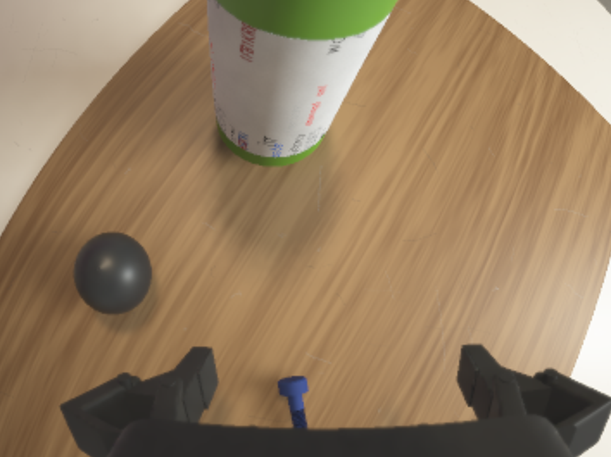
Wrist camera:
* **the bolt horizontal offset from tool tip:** left: 2cm
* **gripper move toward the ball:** left: 10cm, up: 2cm and forward: 3cm
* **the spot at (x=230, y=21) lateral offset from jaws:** left: 3cm
